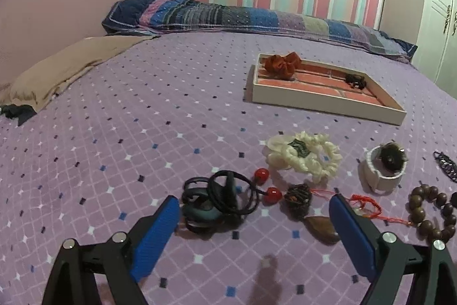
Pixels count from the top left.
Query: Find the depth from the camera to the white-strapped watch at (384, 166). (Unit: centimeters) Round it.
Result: Its depth is about 24 cm.
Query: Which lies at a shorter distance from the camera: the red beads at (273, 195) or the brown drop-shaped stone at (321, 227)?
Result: The brown drop-shaped stone, it seems.
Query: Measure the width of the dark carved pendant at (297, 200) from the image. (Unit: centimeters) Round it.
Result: Roughly 3 cm.
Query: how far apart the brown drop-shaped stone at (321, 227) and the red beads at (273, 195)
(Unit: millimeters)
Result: Looks like 55 mm.
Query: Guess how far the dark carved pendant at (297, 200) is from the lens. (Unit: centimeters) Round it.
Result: The camera is 18 cm from the dark carved pendant at (297, 200).
